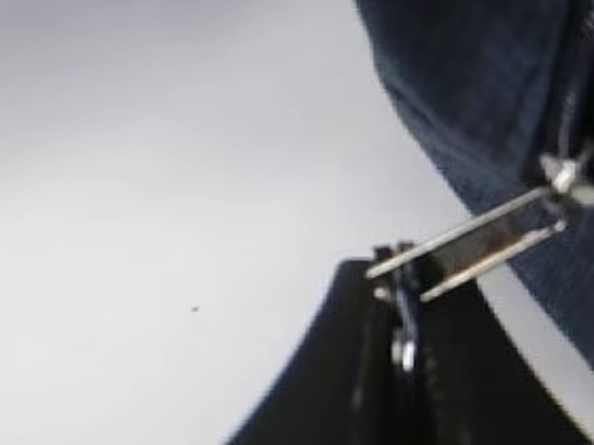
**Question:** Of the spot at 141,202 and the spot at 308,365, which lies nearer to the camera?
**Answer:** spot at 308,365

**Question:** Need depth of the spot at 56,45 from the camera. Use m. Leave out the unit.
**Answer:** 0.255

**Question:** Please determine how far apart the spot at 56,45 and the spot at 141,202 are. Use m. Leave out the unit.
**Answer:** 0.046

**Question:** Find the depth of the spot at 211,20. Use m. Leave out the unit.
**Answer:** 0.251

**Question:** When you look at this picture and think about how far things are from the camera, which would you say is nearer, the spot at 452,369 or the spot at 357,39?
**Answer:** spot at 452,369

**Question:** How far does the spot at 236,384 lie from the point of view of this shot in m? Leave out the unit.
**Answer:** 0.226

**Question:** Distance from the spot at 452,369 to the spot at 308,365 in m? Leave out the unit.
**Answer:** 0.013

